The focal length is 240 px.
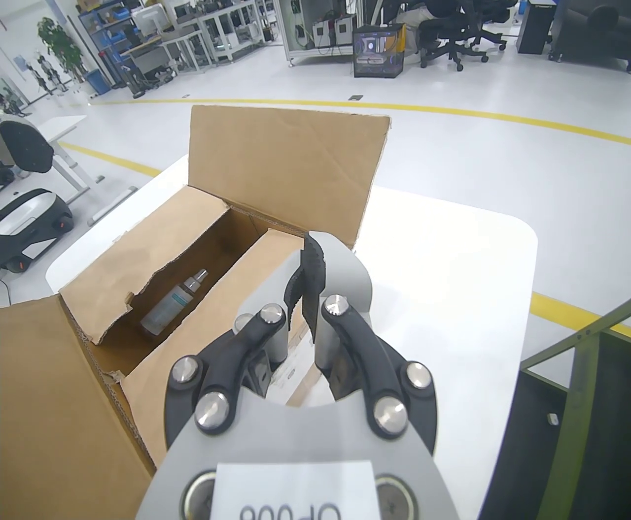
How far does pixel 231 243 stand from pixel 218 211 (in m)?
0.153

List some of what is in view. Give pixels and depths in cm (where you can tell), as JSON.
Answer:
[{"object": "bottle", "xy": [172, 304], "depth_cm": 40.4}, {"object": "rack", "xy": [580, 395]}]

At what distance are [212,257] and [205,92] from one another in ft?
12.805

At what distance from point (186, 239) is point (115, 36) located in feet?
21.658

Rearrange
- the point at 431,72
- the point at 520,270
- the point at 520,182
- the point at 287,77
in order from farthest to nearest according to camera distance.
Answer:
1. the point at 287,77
2. the point at 431,72
3. the point at 520,182
4. the point at 520,270

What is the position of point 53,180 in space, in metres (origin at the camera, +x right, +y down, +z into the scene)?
(-2.863, -0.867, 2.565)

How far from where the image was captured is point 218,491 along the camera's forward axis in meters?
0.045

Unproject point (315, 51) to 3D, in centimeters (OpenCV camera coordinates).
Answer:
(16.5, -265.7, 293.3)

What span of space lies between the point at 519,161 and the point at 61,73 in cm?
804.8

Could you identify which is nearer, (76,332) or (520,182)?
(76,332)

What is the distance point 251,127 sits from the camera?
0.926 feet

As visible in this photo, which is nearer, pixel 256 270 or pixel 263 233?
pixel 256 270

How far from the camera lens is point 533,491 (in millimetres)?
463

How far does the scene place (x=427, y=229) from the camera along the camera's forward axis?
419 millimetres

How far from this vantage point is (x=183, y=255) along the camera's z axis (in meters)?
0.422

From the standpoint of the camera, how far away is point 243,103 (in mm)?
2756

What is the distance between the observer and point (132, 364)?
10.91 inches

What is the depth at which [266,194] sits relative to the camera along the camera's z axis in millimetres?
288
